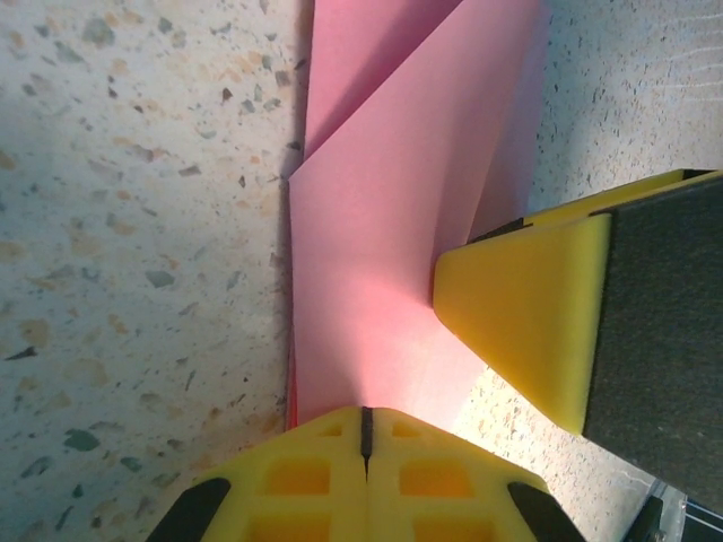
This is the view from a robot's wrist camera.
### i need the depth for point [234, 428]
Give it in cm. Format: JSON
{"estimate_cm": 8.4}

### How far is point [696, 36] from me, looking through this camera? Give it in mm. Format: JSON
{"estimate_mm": 258}

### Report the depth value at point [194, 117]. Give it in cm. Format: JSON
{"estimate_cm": 6.9}

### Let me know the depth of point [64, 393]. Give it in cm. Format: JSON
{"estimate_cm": 6.3}

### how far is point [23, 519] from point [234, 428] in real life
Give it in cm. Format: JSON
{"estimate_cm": 3.3}

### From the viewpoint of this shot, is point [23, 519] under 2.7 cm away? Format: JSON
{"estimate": false}

